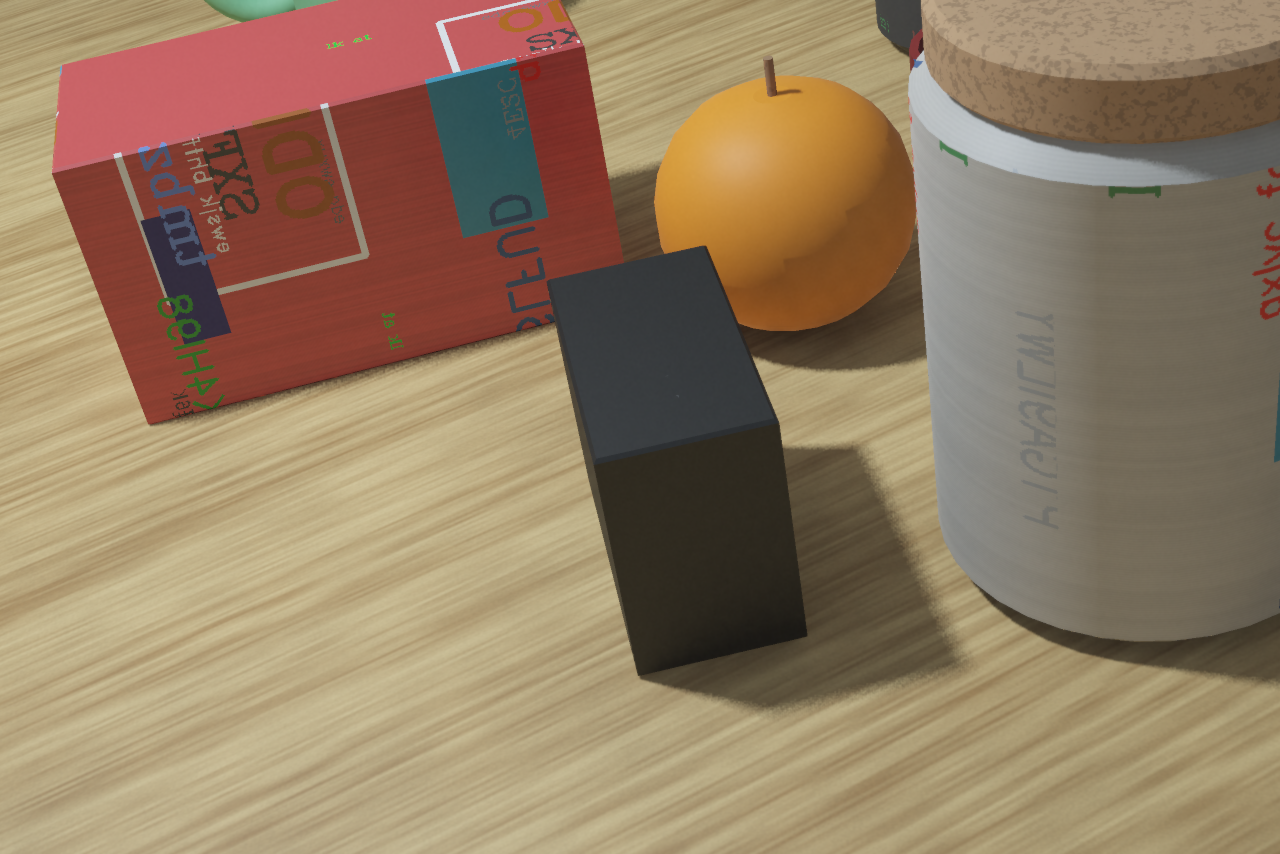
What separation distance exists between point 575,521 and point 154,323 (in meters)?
0.131

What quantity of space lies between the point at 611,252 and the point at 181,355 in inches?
4.70

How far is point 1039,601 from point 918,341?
11.8 centimetres

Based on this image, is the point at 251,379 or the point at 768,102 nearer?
the point at 768,102

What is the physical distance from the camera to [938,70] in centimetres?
33.5

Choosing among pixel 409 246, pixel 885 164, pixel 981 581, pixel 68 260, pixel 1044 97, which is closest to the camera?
pixel 1044 97

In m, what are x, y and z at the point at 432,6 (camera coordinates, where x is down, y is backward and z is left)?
(-0.115, -0.503, 0.057)

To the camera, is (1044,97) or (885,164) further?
(885,164)

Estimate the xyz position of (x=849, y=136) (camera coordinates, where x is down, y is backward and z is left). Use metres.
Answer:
(-0.072, -0.457, -0.052)

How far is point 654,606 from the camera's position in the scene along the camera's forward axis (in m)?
0.384

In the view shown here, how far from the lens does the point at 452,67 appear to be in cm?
46.9

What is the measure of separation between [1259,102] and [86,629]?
287mm

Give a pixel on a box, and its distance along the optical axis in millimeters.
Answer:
(331, 190), 476 millimeters

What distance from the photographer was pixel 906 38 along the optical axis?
60.4cm

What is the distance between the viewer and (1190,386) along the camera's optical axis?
1.097ft

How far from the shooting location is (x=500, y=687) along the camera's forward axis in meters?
0.399

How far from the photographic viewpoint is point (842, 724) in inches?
14.76

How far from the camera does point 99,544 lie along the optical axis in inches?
18.22
